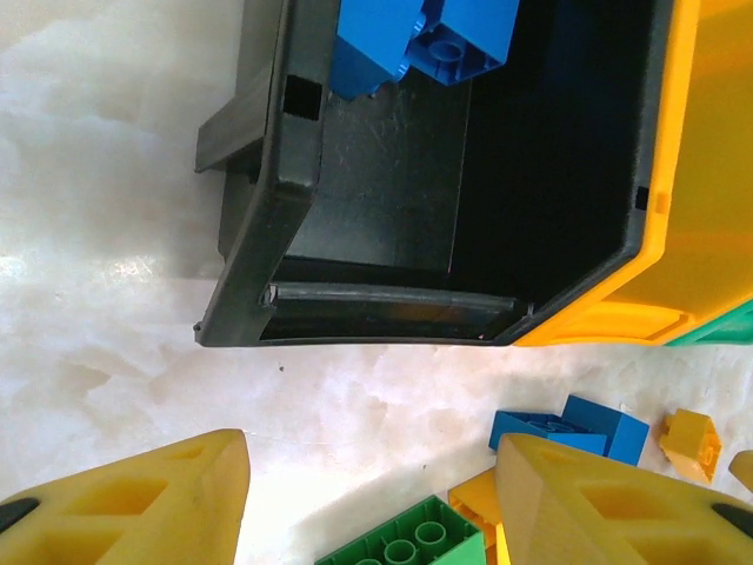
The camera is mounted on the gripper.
Q: If someone meant to list the blue lego at (626, 432) and the green brick at (430, 532) from right to left but mistakenly went left to right, which would they name first, the green brick at (430, 532) or the blue lego at (626, 432)?
A: The green brick.
Q: Should a stitched panorama frame go on the left or right edge to reveal more space on the blue lego at (626, 432)'s side of the gripper?
A: Right.
